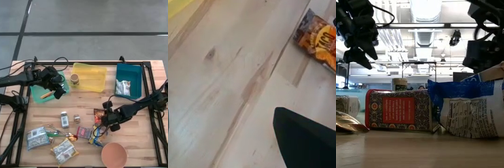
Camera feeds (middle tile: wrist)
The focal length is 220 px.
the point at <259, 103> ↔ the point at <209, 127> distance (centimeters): 7.5
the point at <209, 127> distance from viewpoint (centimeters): 25.2
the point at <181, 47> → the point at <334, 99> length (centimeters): 24.5
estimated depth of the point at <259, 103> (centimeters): 29.4
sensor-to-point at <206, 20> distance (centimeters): 27.4
